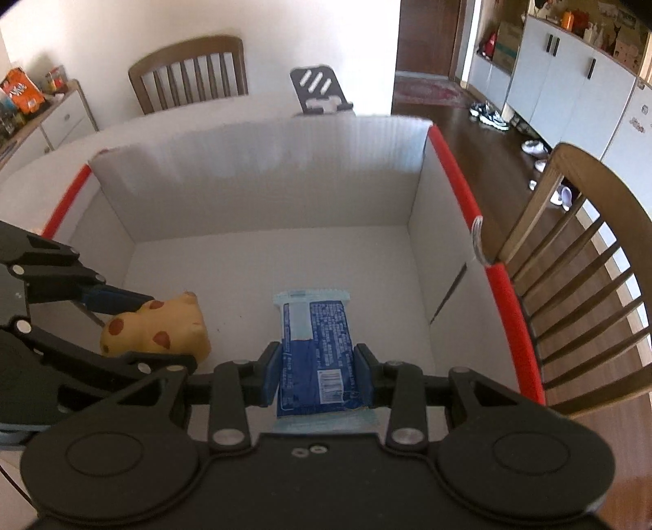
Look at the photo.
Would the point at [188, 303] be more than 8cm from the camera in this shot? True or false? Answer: true
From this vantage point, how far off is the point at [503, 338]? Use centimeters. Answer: approximately 11.1cm
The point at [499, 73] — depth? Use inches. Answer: approximately 65.2in
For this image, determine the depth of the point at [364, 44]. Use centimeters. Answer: approximately 86.6cm
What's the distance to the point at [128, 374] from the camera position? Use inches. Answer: approximately 4.3in
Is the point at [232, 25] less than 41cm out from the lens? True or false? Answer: false
